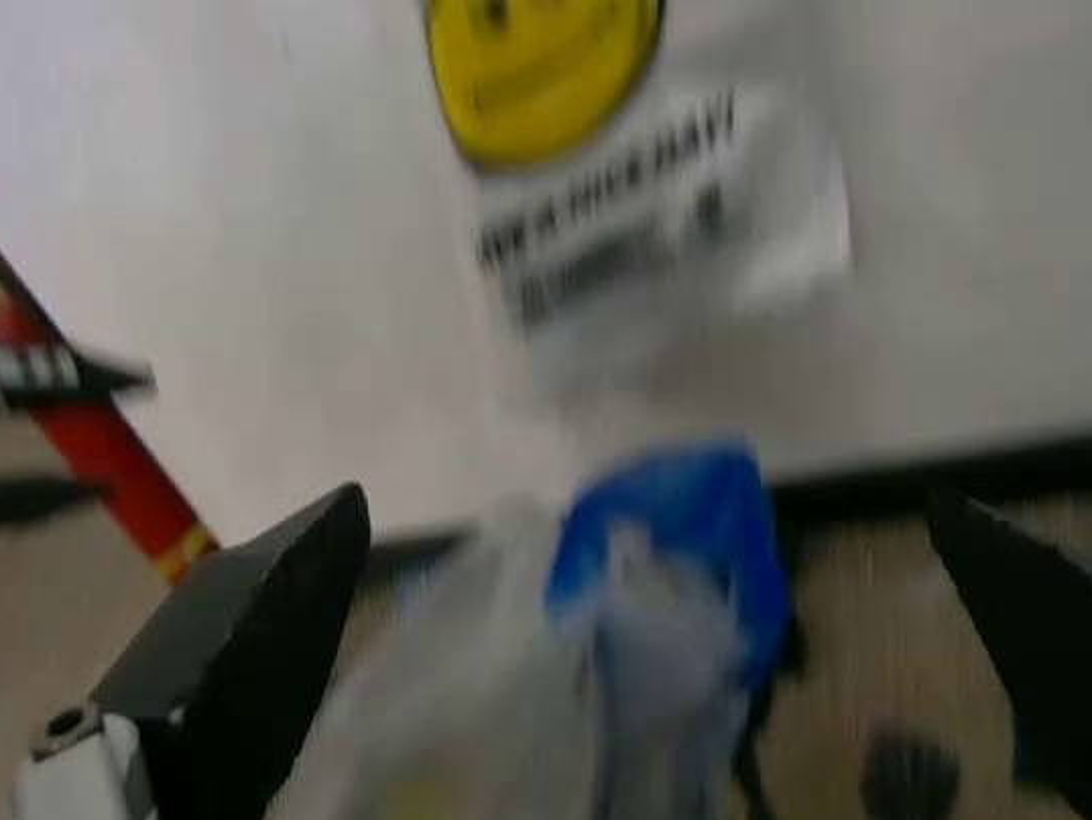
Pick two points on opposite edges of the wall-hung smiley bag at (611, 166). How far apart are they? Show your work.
Actual span ≈ 23.3 cm
Opposite edges: (466, 196), (822, 123)
Span in the image = √((822 − 466)² + (196 − 123)²) = 363 px
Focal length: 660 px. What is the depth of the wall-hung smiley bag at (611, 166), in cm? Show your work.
Depth = focal length × actual span ÷ span in the image = 660 × 23.3 ÷ 363 = 42.4 cm
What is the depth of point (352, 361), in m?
0.664
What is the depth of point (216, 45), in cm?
55.0
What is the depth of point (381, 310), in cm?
62.0
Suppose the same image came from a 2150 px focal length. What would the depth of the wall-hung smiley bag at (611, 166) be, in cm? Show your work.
Depth = focal length × actual span ÷ span in the image = 2150 × 23.3 ÷ 363 = 138.0 cm
